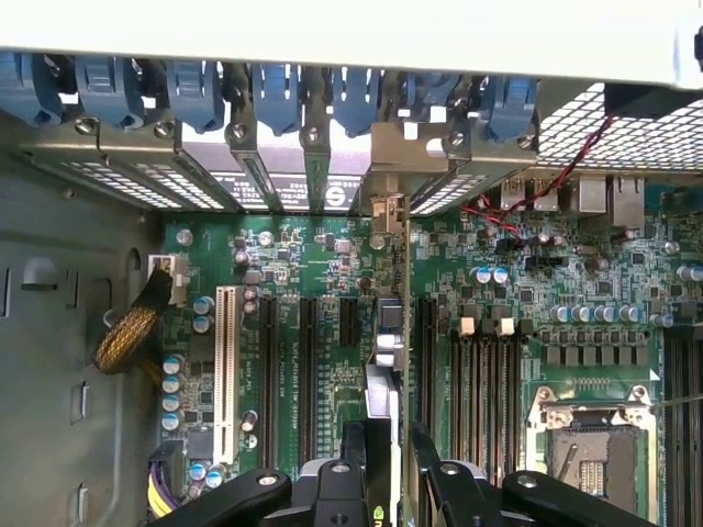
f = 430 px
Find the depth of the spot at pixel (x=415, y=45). 7.9 cm
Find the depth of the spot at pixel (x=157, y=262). 20.1 cm
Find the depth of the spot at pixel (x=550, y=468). 23.3 cm
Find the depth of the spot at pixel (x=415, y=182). 14.3 cm
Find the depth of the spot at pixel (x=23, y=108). 10.4 cm
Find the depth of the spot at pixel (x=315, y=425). 22.5 cm
